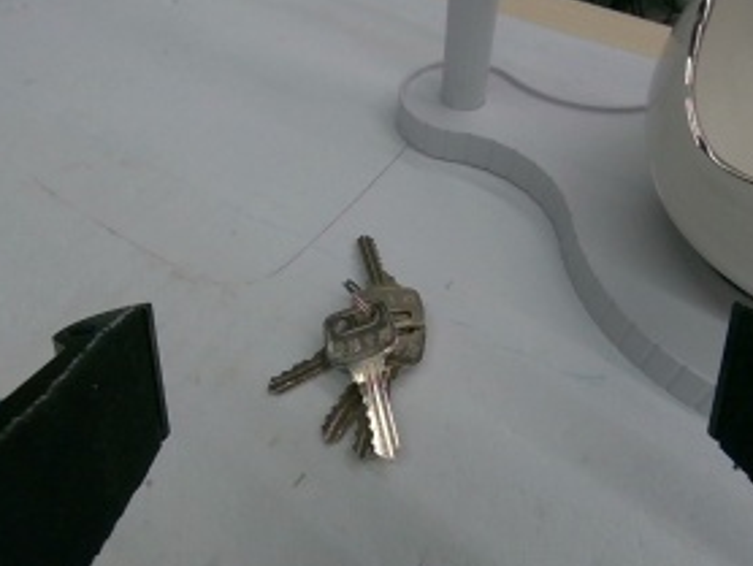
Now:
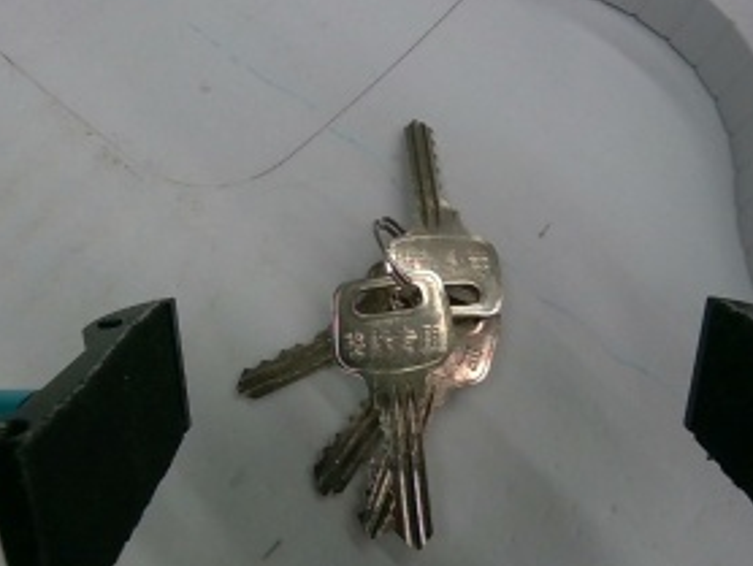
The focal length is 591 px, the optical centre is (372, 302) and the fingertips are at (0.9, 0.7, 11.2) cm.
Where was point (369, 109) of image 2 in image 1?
[334, 234]
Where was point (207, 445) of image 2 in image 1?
[250, 424]
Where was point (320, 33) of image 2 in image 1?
[300, 198]
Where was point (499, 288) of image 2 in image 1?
[423, 310]
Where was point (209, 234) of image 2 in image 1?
[243, 309]
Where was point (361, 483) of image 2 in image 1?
[351, 434]
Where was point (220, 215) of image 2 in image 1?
[248, 298]
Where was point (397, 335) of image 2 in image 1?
[363, 338]
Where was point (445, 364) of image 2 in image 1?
[396, 351]
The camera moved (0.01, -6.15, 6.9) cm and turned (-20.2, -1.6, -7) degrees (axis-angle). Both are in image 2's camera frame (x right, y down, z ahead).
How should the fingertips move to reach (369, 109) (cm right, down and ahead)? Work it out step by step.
Same point in image 1: (334, 234)
Lens distortion: small
Without the rotation = (334, 234) rotated by (20.2, 1.6, 7) degrees = (371, 1)
Disparity in y = 1 − 109 = -108 px
Pixels from centre = 1 − 302 = -301 px
Depth = (focal length × move down − pixels from centre × move ahead) ÷ disparity = (591 × (-6.15) − (-301) × 6.9) ÷ (-108) = (-3634.65 − (-2076.9)) ÷ (-108) = -1557.75 ÷ (-108) = 14.4 cm
Right of the camera = (x − centre x) × depth ÷ focal length = (369 − 372) × 14.4 ÷ 591 = -0.1 cm
Down from the camera = (y − centre y) × depth ÷ focal length = (109 − 302) × 14.4 ÷ 591 = -4.7 cm
From the fingertips = (right, down, depth) − fingertips = (-0.1, -4.7, 14.4) − (0.9, 0.7, 11.2) = (-1.0, -5.4, 3.2) cm
Between the fingers? no
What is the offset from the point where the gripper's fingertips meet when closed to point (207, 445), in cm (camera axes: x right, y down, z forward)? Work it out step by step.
Same point in image 1: (250, 424)
Lens distortion: small
Without the rotation = (250, 424) rotated by (20.2, 1.6, 7) degrees = (267, 199)
Disparity in y = 199 − 445 = -246 px
Pixels from centre = 199 − 302 = -103 px
Depth = (focal length × move down − pixels from centre × move ahead) ÷ disparity = (591 × (-6.15) − (-103) × 6.9) ÷ (-246) = (-3634.65 − (-710.7)) ÷ (-246) = -2923.95 ÷ (-246) = 11.9 cm
Right of the camera = (x − centre x) × depth ÷ focal length = (207 − 372) × 11.9 ÷ 591 = -3.3 cm
Down from the camera = (y − centre y) × depth ÷ focal length = (445 − 302) × 11.9 ÷ 591 = 2.9 cm
From the fingertips = (right, down, depth) − fingertips = (-3.3, 2.9, 11.9) − (0.9, 0.7, 11.2) = (-4.2, 2.2, 0.7) cm
Between the fingers? no
